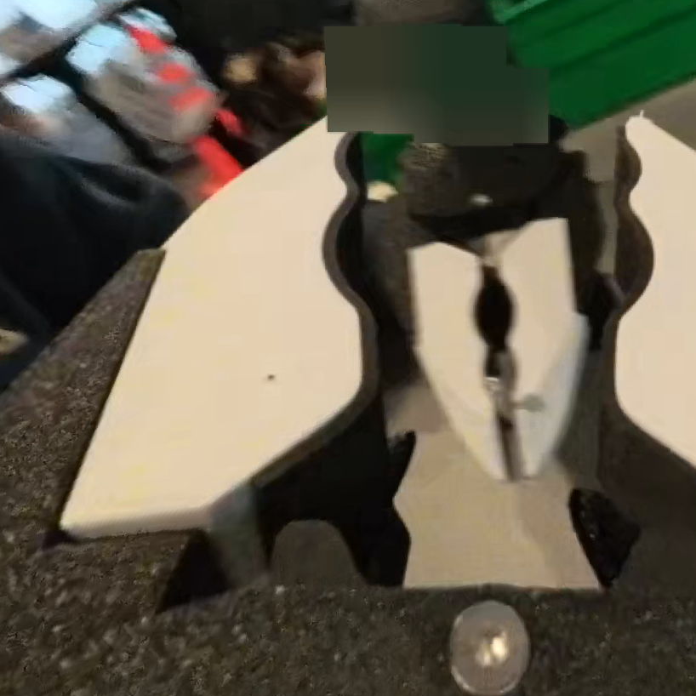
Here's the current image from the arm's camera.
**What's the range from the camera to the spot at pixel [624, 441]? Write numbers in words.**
Seven centimetres

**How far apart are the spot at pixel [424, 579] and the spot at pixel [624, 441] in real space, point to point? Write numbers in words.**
Twenty-five centimetres

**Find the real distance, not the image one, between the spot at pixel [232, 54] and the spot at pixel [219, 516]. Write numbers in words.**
One hundred sixty-three centimetres

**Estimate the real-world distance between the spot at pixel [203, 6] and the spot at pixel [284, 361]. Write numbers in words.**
One hundred sixty-two centimetres

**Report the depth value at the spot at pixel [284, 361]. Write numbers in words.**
Eight centimetres

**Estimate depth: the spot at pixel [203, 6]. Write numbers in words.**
One hundred forty-seven centimetres

